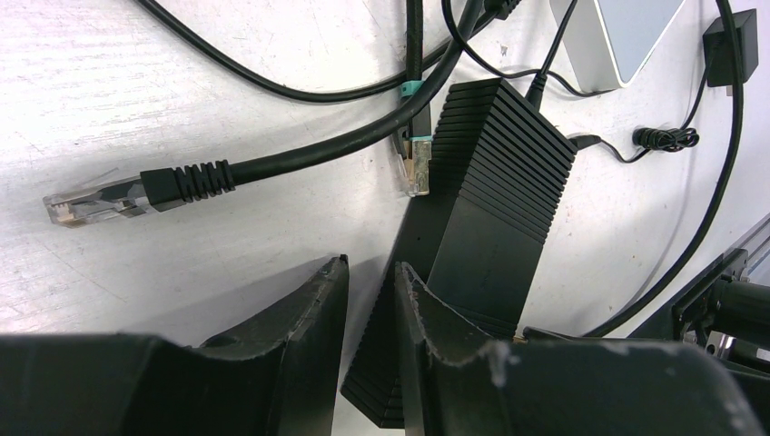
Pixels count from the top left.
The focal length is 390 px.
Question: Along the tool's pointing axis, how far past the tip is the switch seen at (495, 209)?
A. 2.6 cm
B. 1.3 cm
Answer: A. 2.6 cm

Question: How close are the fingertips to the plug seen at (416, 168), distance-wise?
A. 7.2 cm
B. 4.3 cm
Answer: B. 4.3 cm

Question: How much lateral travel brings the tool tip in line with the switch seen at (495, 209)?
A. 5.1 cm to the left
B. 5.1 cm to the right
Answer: B. 5.1 cm to the right

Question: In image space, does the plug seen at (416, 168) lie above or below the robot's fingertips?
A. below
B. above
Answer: B. above

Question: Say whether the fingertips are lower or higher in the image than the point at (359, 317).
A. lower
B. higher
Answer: B. higher

